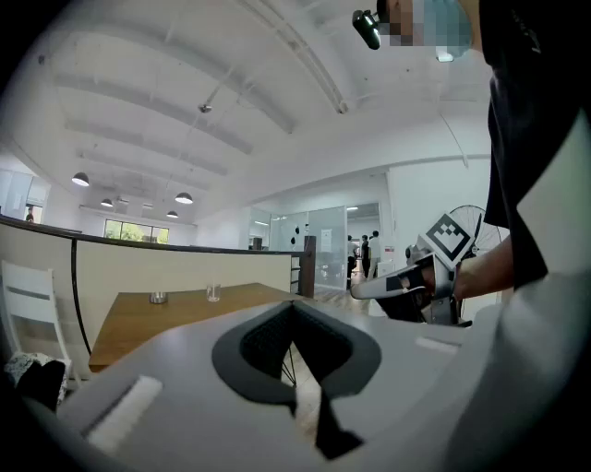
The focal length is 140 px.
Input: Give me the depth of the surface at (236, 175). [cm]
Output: About 404 centimetres
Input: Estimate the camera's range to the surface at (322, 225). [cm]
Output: About 426 centimetres
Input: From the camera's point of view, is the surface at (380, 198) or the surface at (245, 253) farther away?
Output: The surface at (380, 198)
